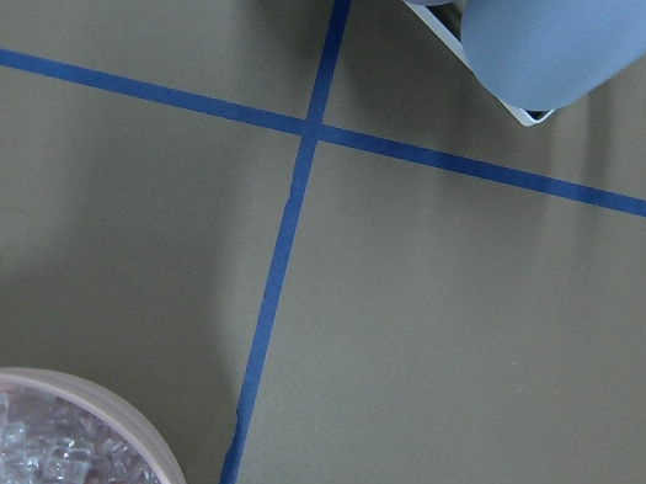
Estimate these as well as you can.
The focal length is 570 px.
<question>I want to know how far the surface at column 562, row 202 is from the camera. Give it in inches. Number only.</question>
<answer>14.2</answer>
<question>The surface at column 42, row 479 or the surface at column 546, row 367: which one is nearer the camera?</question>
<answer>surface at column 42, row 479</answer>
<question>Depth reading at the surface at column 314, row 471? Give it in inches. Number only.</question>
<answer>14.3</answer>
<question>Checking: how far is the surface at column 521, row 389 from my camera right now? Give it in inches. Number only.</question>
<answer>14.4</answer>
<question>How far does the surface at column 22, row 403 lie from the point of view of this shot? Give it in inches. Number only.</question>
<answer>12.4</answer>
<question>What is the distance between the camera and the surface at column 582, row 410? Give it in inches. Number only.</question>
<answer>14.6</answer>
